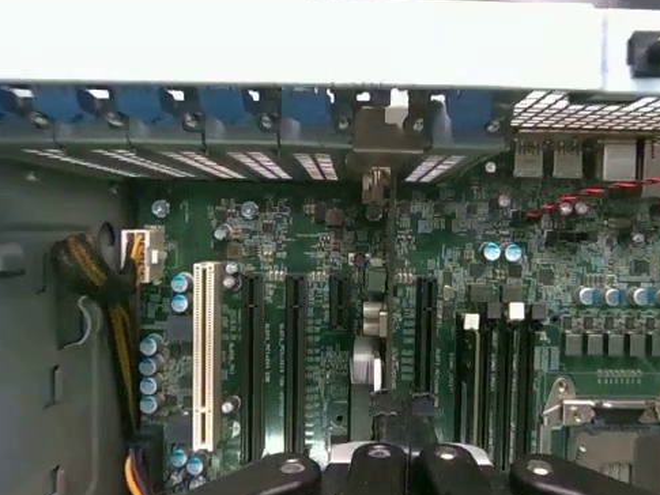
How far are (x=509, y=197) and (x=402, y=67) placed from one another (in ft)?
0.525

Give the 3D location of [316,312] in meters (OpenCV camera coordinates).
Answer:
(-0.006, 0.031, 0.255)

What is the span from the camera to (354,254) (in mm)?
253

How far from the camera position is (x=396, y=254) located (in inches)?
9.91

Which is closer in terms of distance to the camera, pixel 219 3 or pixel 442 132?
pixel 219 3

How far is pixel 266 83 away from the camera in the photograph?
10.4 cm

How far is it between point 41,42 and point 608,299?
238 mm

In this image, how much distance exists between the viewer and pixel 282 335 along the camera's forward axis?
25.6 centimetres

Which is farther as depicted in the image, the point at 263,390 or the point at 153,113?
the point at 263,390

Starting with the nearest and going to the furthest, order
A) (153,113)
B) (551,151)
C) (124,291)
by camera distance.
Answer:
(153,113), (124,291), (551,151)

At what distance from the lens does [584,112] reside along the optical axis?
0.178 meters

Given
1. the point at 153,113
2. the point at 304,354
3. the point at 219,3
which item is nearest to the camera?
the point at 219,3

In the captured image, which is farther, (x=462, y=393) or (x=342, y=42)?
(x=462, y=393)

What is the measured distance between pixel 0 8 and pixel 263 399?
0.636 feet

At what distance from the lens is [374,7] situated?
102 mm

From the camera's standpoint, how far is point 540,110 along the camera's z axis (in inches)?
7.23

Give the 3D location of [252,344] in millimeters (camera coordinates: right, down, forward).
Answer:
(-36, 46, 256)

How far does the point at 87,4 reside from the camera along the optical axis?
4.09 inches

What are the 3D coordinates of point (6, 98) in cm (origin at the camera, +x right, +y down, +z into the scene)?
(-8.2, -3.8, 14.2)

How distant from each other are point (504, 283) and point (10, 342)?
200mm

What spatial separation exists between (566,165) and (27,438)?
237 mm

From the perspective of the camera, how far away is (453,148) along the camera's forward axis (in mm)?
145

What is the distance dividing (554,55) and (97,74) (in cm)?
8.9
